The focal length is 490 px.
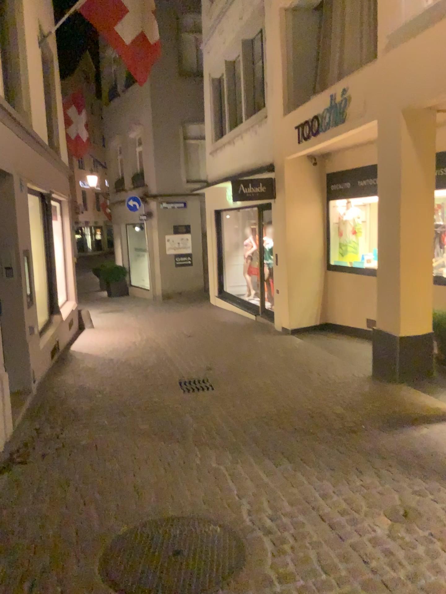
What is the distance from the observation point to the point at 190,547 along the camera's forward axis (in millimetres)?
2510

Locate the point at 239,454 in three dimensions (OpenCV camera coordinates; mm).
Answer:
(127, 1213, 3646)

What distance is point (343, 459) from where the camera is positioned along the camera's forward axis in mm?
3465

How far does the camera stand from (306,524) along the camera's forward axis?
8.77 ft

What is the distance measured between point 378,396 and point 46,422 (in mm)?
3081

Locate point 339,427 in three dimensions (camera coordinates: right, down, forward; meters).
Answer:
(0.97, 1.13, 4.08)

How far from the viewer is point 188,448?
380 centimetres

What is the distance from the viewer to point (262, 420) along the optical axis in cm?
435

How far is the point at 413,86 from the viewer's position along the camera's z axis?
449 cm

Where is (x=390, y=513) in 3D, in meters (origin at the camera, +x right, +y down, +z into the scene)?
(0.93, 1.23, 2.73)

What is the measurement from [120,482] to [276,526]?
1.11 m

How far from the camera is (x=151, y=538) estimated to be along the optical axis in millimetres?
2598

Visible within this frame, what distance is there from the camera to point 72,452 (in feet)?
12.3

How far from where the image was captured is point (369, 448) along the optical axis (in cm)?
363

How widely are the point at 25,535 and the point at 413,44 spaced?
15.7 feet
